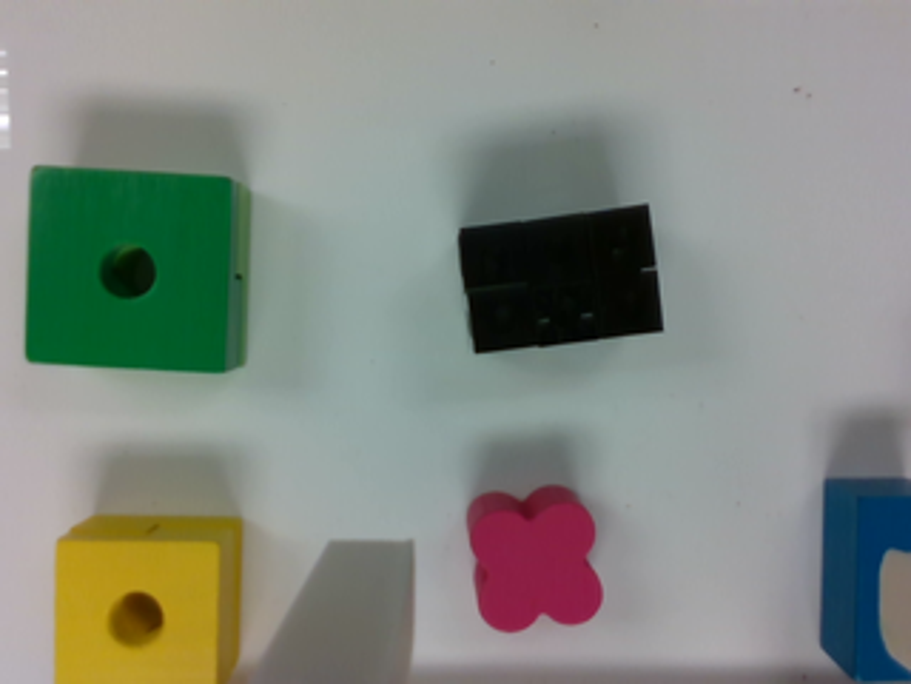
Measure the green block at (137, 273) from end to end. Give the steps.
Actual span ≈ 5.8 cm
Opposite edges: (133, 365), (142, 172)
Apparent span = √((142 - 133)² + (365 - 172)²) = 193 px
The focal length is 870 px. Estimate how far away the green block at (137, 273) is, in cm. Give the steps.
Distance = focal length · actual span / apparent span = 870 · 5.8 / 193 = 26.1 cm
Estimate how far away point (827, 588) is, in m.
0.300
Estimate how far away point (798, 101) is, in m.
0.296
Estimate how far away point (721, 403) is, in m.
0.301
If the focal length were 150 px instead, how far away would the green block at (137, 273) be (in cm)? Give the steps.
Distance = focal length · actual span / apparent span = 150 · 5.8 / 193 = 4.5 cm
